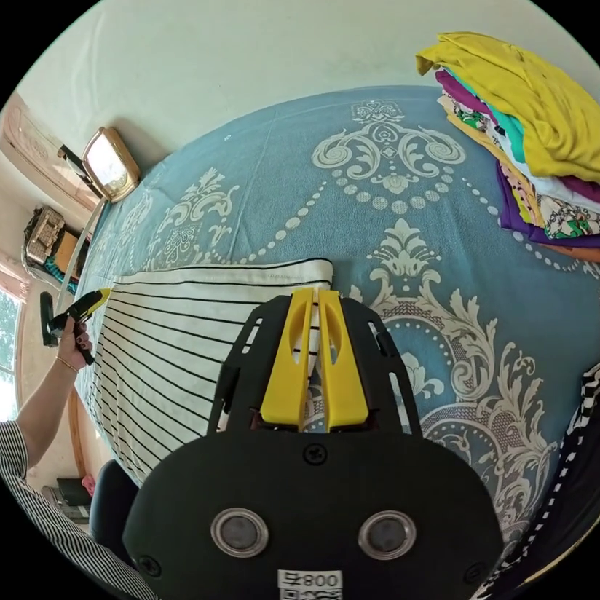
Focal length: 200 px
Determine whether the spot at 199,204 is positioned at a distance of less than 70 centimeters from the camera.
A) Yes B) No
-> A
Checking: how far is the spot at 426,341 from my camera right now?
A) 17.3 centimeters B) 11.7 centimeters
-> A
Let me know the depth of the spot at 305,151.
A) 33.8 centimeters B) 67.8 centimeters C) 136.1 centimeters
-> A
Between the spot at 291,454 and the spot at 219,342, what's the distance?
A) 13.4 centimeters B) 22.7 centimeters C) 4.7 centimeters D) 7.9 centimeters
-> B
